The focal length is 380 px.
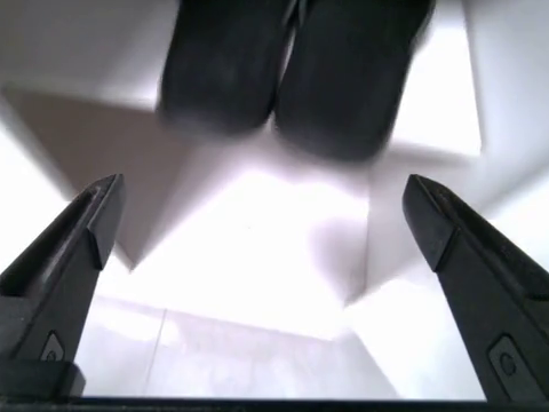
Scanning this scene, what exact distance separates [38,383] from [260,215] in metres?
0.345

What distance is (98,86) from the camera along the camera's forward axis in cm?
22.9

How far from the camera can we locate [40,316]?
0.066 m

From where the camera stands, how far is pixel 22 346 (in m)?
0.060

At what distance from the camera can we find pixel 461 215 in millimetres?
102

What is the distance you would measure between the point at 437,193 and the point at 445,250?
1.7 centimetres

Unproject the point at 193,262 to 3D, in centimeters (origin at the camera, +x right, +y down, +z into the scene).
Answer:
(-8.2, 5.7, 37.1)

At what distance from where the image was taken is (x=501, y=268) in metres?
0.086

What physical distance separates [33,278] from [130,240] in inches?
12.22

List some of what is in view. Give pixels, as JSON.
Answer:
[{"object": "slippers", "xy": [295, 69]}]

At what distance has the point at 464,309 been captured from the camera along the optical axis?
0.319ft

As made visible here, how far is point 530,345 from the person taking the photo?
7.5cm

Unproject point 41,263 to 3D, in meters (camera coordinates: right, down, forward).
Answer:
(-0.051, 0.013, 0.077)

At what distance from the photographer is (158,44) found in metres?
0.241
